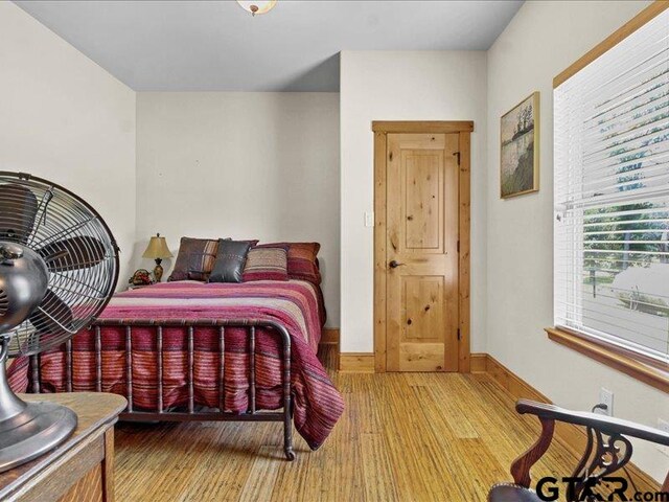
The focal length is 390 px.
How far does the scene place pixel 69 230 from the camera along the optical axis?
823mm

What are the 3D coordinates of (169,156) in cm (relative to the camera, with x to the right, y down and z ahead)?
(-168, -97, 401)

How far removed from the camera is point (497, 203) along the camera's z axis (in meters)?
2.92

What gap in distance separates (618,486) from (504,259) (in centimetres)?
150

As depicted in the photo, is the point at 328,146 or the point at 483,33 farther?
the point at 328,146

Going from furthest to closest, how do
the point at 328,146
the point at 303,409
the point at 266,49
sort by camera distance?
the point at 328,146
the point at 266,49
the point at 303,409

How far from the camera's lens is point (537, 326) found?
7.60 ft

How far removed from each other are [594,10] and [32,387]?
305 centimetres

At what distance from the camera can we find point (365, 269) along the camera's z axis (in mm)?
3135

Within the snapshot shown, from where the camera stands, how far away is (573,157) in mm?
1980

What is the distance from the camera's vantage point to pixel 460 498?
60.4 inches

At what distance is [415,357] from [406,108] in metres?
1.98

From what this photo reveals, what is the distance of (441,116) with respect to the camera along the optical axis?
3.12 meters

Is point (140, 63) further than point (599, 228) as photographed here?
Yes

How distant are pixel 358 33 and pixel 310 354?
91.9 inches

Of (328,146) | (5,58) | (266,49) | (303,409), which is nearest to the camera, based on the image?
(303,409)

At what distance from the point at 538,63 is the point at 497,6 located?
56 cm

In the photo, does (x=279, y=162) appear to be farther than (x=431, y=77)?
Yes

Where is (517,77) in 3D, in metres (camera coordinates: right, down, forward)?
(1.21, -1.14, 2.59)

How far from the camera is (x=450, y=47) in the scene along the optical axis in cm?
306

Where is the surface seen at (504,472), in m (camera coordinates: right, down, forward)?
(0.74, 0.96, 1.71)

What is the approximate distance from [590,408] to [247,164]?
133 inches

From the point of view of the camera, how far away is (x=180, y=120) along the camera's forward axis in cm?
400
